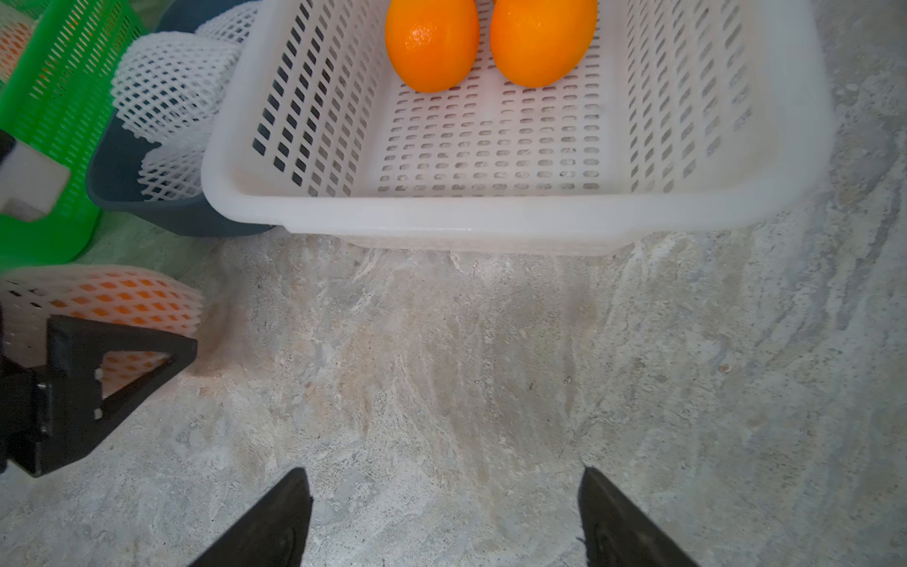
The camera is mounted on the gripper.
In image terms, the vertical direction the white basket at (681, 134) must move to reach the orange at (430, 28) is up.
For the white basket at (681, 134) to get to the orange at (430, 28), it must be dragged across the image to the left.
